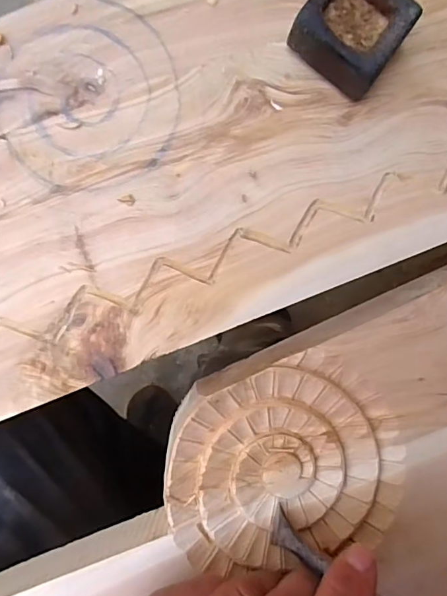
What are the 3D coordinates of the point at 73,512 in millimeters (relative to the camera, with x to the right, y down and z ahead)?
(-127, 183, 405)

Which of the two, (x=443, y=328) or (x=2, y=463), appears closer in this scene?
(x=443, y=328)

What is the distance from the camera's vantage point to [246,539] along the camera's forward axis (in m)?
0.241

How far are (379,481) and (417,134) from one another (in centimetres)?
18.7

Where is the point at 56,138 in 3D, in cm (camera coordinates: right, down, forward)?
(-8.3, -7.9, 23.1)

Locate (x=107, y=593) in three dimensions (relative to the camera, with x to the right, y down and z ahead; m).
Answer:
(-0.056, 0.144, 0.233)

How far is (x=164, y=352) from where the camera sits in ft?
0.767

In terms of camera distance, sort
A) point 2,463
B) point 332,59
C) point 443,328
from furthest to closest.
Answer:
point 2,463 → point 443,328 → point 332,59

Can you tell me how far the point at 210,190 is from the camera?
0.235 meters

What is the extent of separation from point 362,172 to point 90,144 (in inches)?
5.54

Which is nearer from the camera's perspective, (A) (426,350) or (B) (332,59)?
(B) (332,59)

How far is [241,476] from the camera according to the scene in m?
0.238

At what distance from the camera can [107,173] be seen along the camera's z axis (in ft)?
0.763

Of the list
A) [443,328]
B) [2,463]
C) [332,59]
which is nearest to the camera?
[332,59]

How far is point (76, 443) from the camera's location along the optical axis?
440 mm

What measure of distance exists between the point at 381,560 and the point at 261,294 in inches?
6.04

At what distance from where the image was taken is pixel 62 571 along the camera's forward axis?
0.787ft

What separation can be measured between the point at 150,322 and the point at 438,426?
0.529 feet

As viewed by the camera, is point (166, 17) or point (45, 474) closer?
point (166, 17)

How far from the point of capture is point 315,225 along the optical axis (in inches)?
9.36

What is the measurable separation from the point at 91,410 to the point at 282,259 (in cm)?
32.2

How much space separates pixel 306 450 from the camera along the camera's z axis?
0.793ft

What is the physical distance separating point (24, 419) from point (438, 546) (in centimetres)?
32.1
